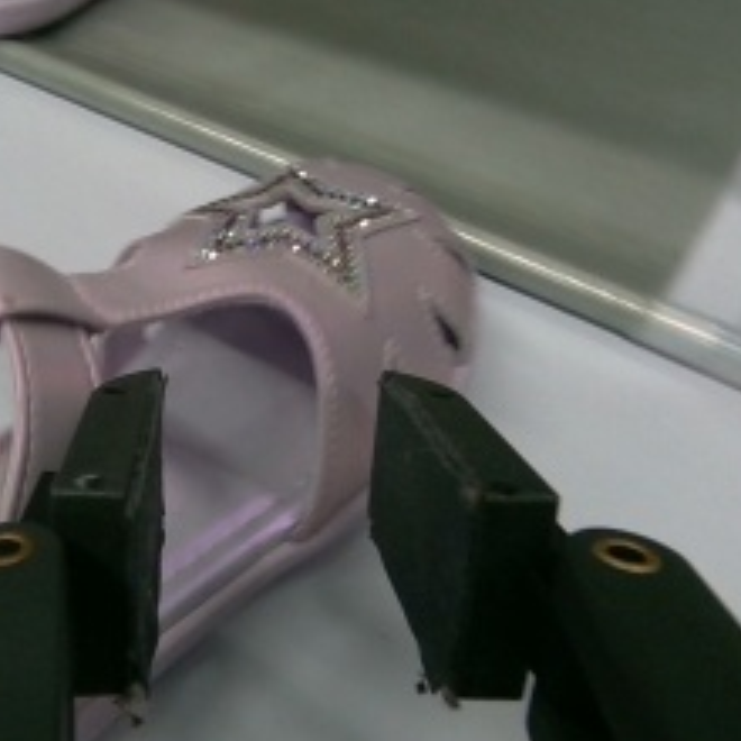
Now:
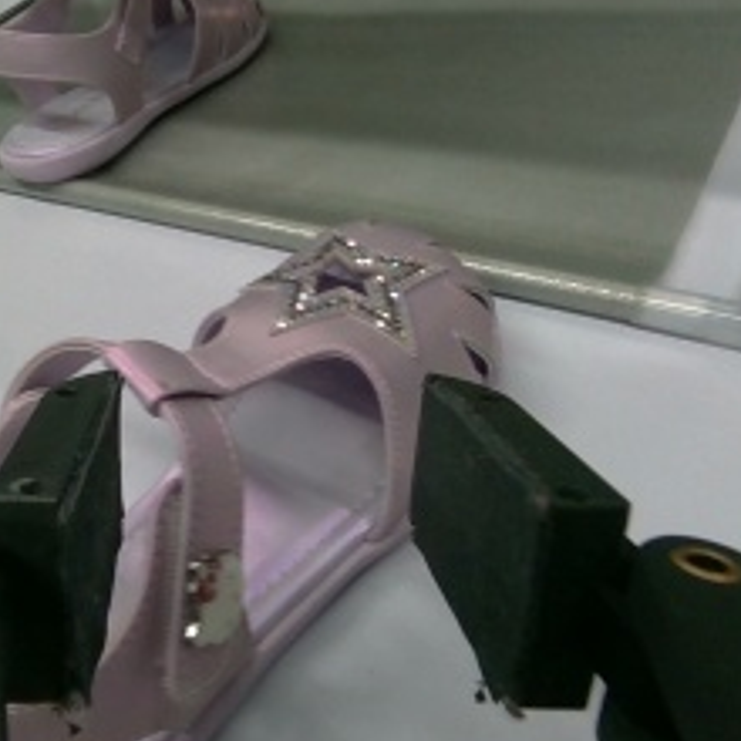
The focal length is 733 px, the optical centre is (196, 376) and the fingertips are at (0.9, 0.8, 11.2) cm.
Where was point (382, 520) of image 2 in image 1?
[309, 515]
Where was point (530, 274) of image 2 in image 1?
[523, 257]
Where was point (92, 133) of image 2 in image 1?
out of view
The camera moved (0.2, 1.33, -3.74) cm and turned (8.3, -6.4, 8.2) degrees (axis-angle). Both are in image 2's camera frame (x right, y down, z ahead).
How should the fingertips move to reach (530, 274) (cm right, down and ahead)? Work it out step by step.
In image 1: (523, 257)
Lens distortion: small
Without the rotation = (523, 257) rotated by (-8.3, 6.4, -8.2) degrees = (606, 307)
Disparity in x = 606 - 530 = 76 px
Pixels from centre = 606 - 196 = 410 px
Depth = (focal length * move right - pixels from centre * move ahead) / disparity = (733 * 0.2 - 410 * (-3.74)) / 76 = (146.6 - (-1533.4)) / 76 = 1680 / 76 = 22.1 cm
Right of the camera = (x - centre x) * depth / focal length = (530 - 196) * 22.1 / 733 = 10.1 cm
Down from the camera = (y - centre y) * depth / focal length = (274 - 376) * 22.1 / 733 = -3.1 cm
From the fingertips = (right, down, depth) - fingertips = (10.1, -3.1, 22.1) - (0.9, 0.8, 11.2) = (9.2, -3.9, 10.9) cm
Would closing now pinch that exact spot? no
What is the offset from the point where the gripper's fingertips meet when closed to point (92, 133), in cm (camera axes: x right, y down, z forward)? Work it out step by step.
In image 1: out of view, so can't triangulate
Estimated depth ~ 31.8 cm
Right of the camera = (x - centre x) * depth / focal length = (92 - 196) * 31.8 / 733 = -4.5 cm
Down from the camera = (y - centre y) * depth / focal length = (133 - 376) * 31.8 / 733 = -10.5 cm
From the fingertips = (right, down, depth) - fingertips = (-4.5, -10.5, 31.8) - (0.9, 0.8, 11.2) = (-5.4, -11.3, 20.6) cm
Would closing now pinch that exact spot? no
